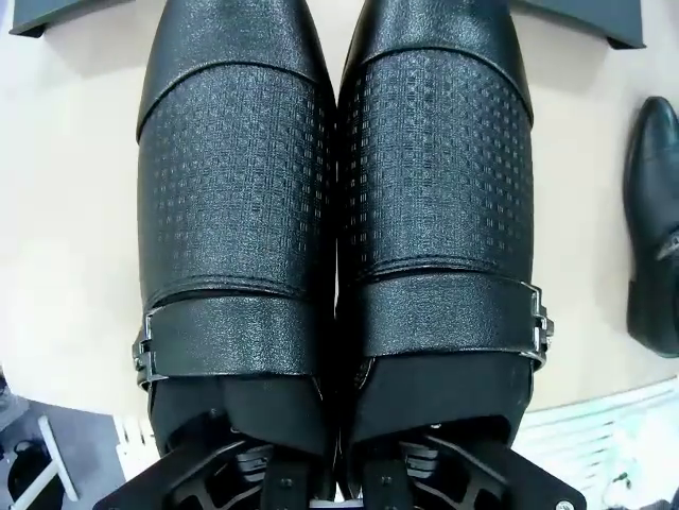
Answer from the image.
Input: Is the point at (179, 257) farther from the camera than the point at (627, 345), or is it the other way around?
Output: The point at (627, 345).
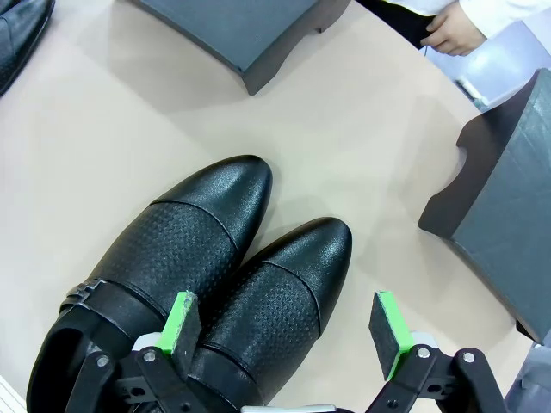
Input: Is the point at (275, 31) farther from the camera than the point at (372, 176), or is it the other way around?
Output: The point at (372, 176).
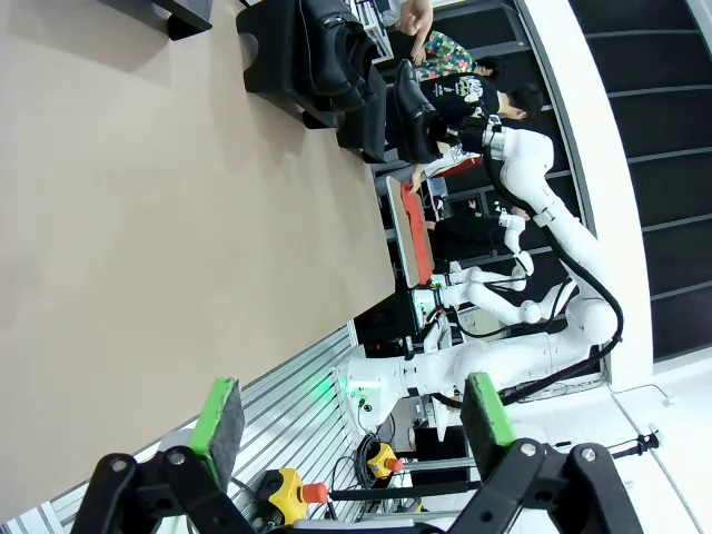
Input: Is the point at (187, 185) farther from the camera than the point at (345, 275), or is it the other way around?
Output: The point at (345, 275).
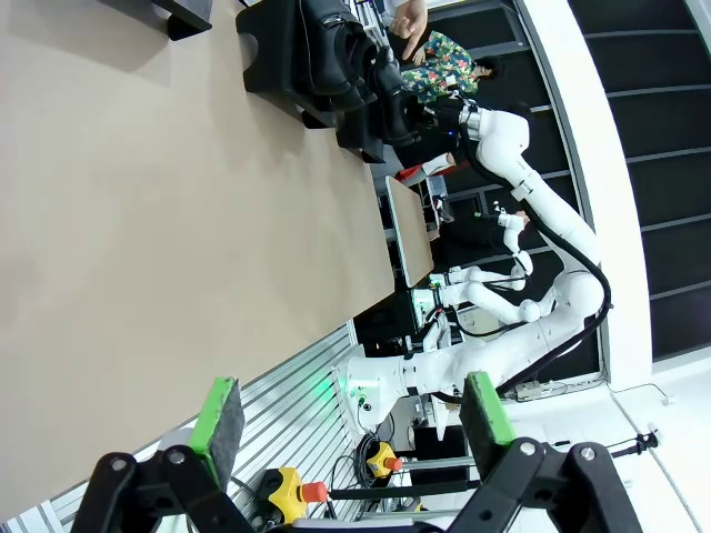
Input: Is the point at (644, 374) farther from the camera than the point at (129, 274), or is it the other way around?
Output: The point at (644, 374).
